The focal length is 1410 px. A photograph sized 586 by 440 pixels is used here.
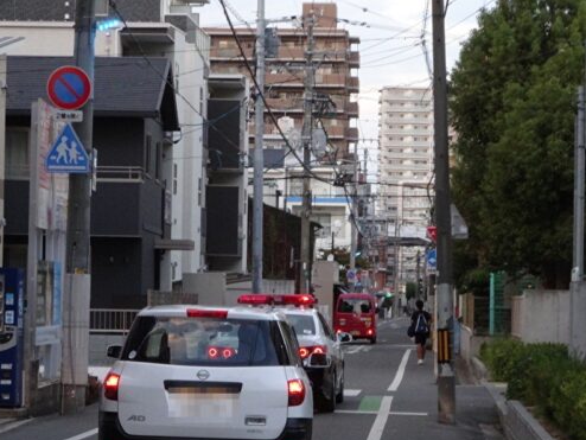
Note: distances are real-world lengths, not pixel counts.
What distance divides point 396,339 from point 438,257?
162 feet

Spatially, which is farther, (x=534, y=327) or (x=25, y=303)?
(x=534, y=327)

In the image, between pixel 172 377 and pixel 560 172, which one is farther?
pixel 560 172

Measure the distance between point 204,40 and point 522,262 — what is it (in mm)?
24715

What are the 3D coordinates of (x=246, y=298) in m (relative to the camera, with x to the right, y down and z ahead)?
(-0.81, 1.36, 24.44)

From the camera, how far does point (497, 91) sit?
45378mm

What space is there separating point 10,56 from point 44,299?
23832mm

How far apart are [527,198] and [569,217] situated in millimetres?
1463

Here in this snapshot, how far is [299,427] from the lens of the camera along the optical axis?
12330mm

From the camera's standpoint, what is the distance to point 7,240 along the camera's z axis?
4191cm

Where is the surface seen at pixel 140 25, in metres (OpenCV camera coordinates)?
(-5.99, -7.64, 55.39)

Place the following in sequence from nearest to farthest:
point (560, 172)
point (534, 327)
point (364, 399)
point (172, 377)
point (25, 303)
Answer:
point (172, 377), point (25, 303), point (364, 399), point (534, 327), point (560, 172)

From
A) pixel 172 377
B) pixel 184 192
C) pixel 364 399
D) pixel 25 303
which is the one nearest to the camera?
pixel 172 377

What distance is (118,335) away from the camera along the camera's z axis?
136ft

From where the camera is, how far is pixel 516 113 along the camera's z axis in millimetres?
42293

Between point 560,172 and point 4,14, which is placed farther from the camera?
point 4,14

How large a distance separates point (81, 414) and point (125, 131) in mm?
21271

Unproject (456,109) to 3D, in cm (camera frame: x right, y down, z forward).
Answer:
(541, -366, 4702)

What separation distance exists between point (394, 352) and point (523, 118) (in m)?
14.3

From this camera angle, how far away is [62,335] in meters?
23.5

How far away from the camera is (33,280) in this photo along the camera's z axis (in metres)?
21.7

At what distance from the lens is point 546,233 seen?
140ft

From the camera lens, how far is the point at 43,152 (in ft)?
73.7
